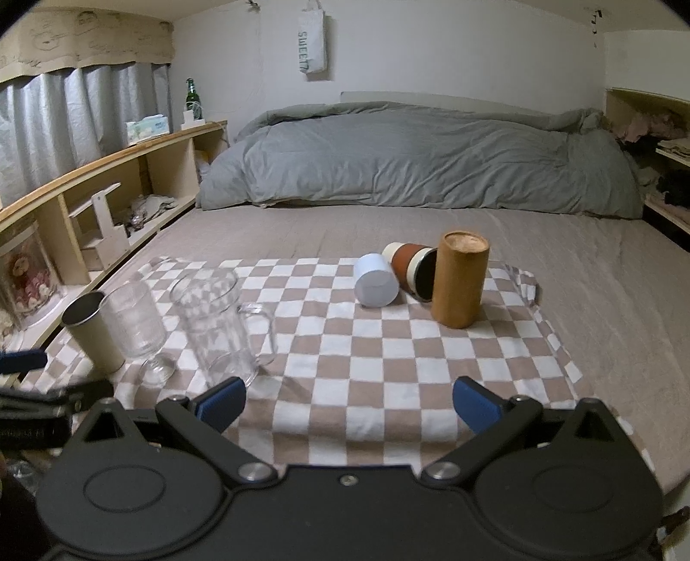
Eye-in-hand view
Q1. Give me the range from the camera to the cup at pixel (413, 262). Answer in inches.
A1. 18.0 in

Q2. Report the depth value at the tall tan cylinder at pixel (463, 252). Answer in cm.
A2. 37.0 cm

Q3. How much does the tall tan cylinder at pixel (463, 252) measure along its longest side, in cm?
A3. 13.4 cm

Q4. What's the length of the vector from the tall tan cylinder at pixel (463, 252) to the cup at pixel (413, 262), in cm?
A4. 10.0 cm

